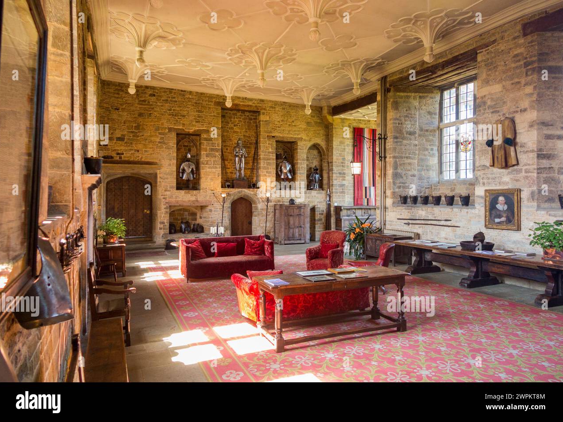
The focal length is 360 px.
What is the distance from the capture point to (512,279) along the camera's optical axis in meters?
6.85

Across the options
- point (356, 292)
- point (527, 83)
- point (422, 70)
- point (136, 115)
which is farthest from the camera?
point (136, 115)

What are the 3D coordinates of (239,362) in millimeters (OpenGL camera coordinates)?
(-412, -1494, -3561)

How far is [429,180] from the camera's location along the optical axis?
10198 millimetres

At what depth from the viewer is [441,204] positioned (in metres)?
9.35

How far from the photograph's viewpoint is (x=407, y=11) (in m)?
7.16

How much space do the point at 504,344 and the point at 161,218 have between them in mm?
9982

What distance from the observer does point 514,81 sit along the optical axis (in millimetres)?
6836

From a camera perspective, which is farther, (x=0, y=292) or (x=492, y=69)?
(x=492, y=69)

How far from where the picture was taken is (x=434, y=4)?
270 inches

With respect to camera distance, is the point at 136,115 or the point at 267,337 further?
the point at 136,115

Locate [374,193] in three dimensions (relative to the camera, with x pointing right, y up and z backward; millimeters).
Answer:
(3845, 711, -14955)

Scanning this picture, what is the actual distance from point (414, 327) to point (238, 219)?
9.26 m

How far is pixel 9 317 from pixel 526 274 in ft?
24.5

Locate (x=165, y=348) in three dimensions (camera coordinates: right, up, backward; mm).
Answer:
(-1258, -1490, -3915)

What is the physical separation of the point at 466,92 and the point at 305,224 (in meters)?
6.64

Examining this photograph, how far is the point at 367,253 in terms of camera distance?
9428 millimetres

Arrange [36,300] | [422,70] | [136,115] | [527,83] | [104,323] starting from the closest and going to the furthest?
[36,300] → [104,323] → [527,83] → [422,70] → [136,115]

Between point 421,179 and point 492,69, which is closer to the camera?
point 492,69

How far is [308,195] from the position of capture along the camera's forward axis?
1408 centimetres

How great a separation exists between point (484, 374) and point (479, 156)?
5544 millimetres

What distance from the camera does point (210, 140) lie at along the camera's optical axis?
40.6ft

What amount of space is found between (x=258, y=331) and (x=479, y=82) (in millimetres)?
6874
